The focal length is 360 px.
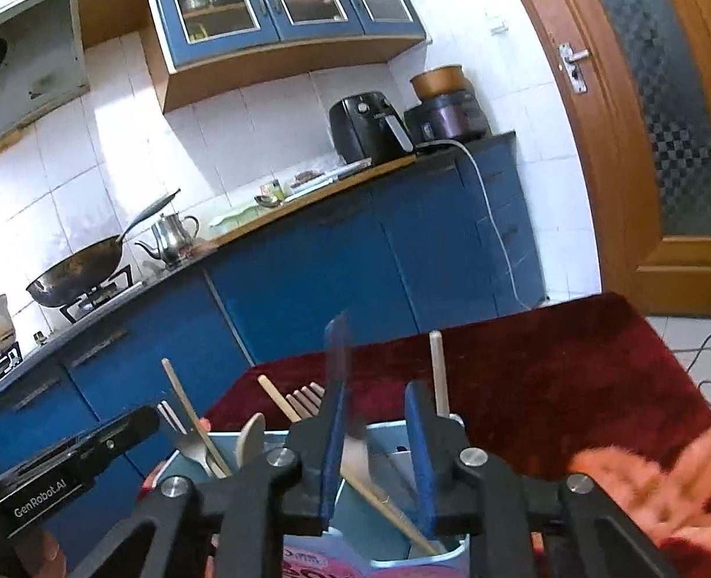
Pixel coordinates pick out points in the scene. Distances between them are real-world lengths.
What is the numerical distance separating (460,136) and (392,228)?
55.9cm

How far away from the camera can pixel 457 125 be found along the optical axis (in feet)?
3.95

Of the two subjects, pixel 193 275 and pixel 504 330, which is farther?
pixel 193 275

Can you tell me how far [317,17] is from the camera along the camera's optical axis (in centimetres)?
98.7

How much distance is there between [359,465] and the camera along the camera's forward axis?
171mm

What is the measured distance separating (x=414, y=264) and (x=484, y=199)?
409 millimetres

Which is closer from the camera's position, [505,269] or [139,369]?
[139,369]

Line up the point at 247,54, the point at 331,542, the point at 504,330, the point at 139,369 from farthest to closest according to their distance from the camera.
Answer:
the point at 247,54 → the point at 139,369 → the point at 504,330 → the point at 331,542

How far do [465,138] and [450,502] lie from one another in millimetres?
1369

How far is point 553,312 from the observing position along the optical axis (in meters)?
0.37

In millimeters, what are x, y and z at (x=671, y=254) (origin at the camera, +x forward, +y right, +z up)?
(876, 1105, 134)

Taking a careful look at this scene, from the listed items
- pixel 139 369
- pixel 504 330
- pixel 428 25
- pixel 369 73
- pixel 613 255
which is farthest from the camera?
pixel 369 73

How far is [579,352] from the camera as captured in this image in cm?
29.1

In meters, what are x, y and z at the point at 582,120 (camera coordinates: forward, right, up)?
(0.923, 0.758, 0.580)

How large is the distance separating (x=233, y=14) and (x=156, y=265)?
34.11 inches

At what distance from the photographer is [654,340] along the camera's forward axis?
24.9 cm

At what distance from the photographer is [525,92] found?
111.4cm

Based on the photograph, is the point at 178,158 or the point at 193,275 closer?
the point at 193,275

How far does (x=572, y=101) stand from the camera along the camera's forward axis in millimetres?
918

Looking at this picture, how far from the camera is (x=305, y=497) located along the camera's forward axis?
69 mm

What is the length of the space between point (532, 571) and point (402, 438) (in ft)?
0.43

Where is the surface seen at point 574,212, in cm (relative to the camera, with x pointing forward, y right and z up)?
(121.0, 87.5, 31.4)

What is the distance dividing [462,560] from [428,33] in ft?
5.70
